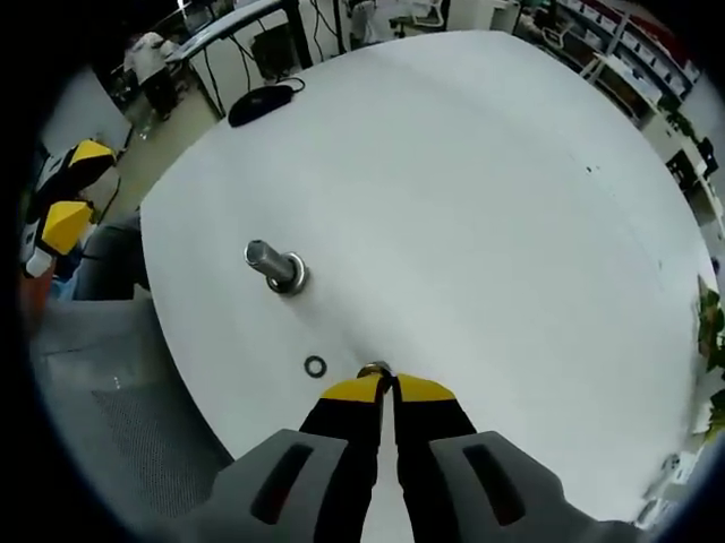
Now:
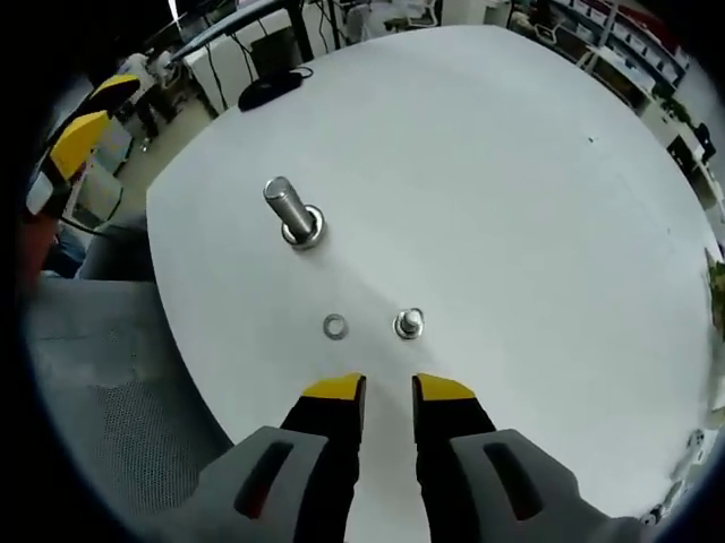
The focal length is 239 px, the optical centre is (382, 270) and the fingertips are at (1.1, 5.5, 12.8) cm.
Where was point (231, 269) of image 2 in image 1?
[222, 305]
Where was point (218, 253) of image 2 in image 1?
[208, 287]
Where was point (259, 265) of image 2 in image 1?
[247, 304]
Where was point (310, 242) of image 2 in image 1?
[294, 289]
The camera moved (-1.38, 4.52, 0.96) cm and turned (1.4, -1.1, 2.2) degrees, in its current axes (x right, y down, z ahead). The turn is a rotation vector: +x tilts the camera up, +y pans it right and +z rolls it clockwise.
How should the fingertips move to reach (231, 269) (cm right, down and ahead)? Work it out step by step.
Match in image 1: (222, 305)
Lens distortion: too large to triangulate
Depth ≈ 19.0 cm
Right of the camera ≈ -14.0 cm
Down from the camera ≈ -0.1 cm
From the fingertips = (right, down, depth) - fingertips = (-14.0, -0.1, 19.0) - (1.1, 5.5, 12.8) = (-15.1, -5.6, 6.2) cm
Between the fingers? no
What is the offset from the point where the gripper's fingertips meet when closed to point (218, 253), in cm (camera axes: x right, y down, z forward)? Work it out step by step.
Match in image 1: (208, 287)
Lens distortion: too large to triangulate
Depth ≈ 19.6 cm
Right of the camera ≈ -16.4 cm
Down from the camera ≈ -1.6 cm
From the fingertips = (right, down, depth) - fingertips = (-16.4, -1.6, 19.6) - (1.1, 5.5, 12.8) = (-17.5, -7.1, 6.8) cm
Between the fingers? no
